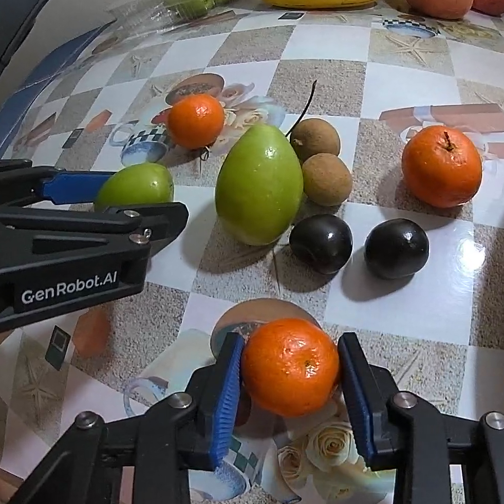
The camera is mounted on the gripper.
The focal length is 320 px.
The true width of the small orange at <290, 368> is 1.4 in.
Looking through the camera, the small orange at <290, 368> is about 3.9 in away.
